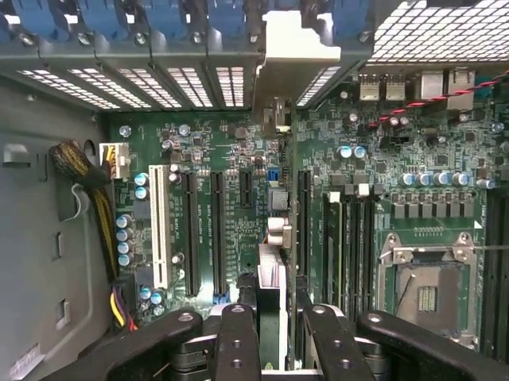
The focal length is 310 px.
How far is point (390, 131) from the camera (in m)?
0.226
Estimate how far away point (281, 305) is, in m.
0.121
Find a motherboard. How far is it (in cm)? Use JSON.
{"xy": [387, 194], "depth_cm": 23.0}
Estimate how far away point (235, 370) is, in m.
0.072
